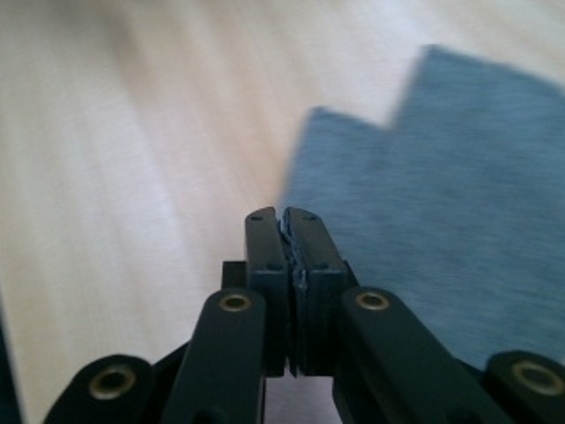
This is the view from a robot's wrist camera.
camera range to the grey glove at x=491, y=204: 135 millimetres
est. distance the point at x=518, y=189 to the grey glove at x=491, y=204: 10 millimetres
straight-line distance the point at x=504, y=212 to the point at x=281, y=195: 75 millimetres
the point at x=518, y=189 camera depth: 135 millimetres
the point at x=184, y=166–the point at x=286, y=106 distance: 47 millimetres
the point at x=82, y=22 depth (from camera): 176 millimetres
estimated depth of the point at x=504, y=212: 134 millimetres
